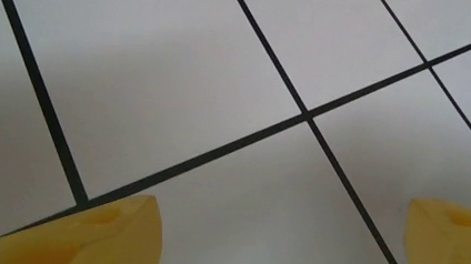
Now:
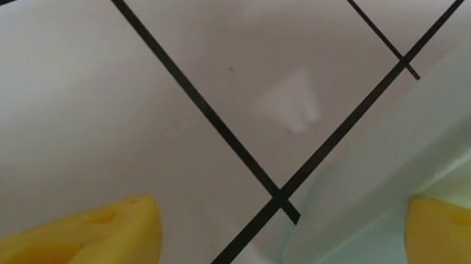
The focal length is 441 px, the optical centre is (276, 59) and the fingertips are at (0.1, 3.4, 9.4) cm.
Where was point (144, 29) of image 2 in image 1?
[342, 172]
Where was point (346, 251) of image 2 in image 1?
out of view
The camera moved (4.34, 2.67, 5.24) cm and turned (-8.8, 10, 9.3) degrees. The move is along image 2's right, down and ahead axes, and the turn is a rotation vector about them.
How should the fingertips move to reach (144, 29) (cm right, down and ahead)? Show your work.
Same point in image 1: (342, 172)
Lens distortion: small
Corrected for the turn = (342, 172) rotated by (8.8, -10, -9.3) degrees = (275, 96)
Parallax in x = 275 - 144 = 131 px
Pixels from centre = 275 - 276 = -1 px
Depth = (focal length * move right - pixels from centre * move ahead) / parallax = (441 * 4.34 - (-1) * 5.24) / 131 = (1913.94 - (-5.24)) / 131 = 1919.18 / 131 = 14.7 cm
Right of the camera = (x - centre x) * depth / focal length = (144 - 276) * 14.7 / 441 = -4.4 cm
Down from the camera = (y - centre y) * depth / focal length = (29 - 59) * 14.7 / 441 = -1.0 cm
Offset = (right, down, depth) - fingertips = (-4.4, -1.0, 14.7) - (0.1, 3.4, 9.4) = (-4.5, -4.4, 5.3) cm
Between the fingers? no
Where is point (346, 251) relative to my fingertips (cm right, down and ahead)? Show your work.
Same point in image 1: out of view, so can't triangulate
Depth by eye ≈ 10.6 cm
Right of the camera = (x - centre x) * depth / focal length = (346 - 276) * 10.6 / 441 = 1.7 cm
Down from the camera = (y - centre y) * depth / focal length = (251 - 59) * 10.6 / 441 = 4.6 cm
Offset = (right, down, depth) - fingertips = (1.7, 4.6, 10.6) - (0.1, 3.4, 9.4) = (1.6, 1.2, 1.2) cm
Between the fingers? maybe
